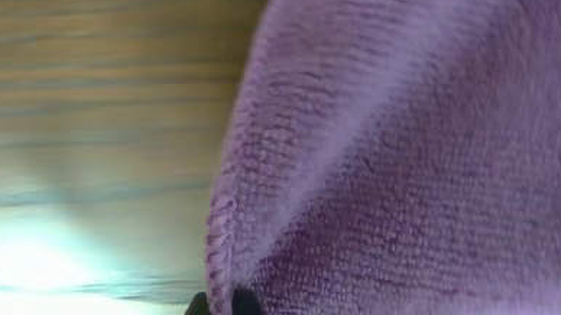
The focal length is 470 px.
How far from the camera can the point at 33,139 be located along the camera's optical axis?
0.134 m

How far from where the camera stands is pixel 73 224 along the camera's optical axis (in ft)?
0.460

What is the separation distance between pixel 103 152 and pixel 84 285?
0.146 feet

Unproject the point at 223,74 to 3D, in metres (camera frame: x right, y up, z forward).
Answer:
(-0.017, 0.025, 0.139)

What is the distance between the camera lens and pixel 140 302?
148 millimetres

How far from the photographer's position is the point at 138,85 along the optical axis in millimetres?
136

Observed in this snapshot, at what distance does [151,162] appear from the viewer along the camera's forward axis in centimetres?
14.0

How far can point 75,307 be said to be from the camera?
14.5 centimetres

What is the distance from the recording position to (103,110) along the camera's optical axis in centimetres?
13.5

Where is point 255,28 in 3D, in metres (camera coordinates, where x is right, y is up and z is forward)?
(-0.008, 0.038, 0.138)

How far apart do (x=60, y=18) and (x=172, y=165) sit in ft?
0.179

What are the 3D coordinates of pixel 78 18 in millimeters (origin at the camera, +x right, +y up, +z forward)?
(-59, 41, 130)

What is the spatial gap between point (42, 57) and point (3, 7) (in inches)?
0.69

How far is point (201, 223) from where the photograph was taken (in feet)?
0.478

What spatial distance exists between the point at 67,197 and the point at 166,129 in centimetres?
3.8

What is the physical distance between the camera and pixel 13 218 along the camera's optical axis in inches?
5.40

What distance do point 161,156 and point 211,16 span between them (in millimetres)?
44
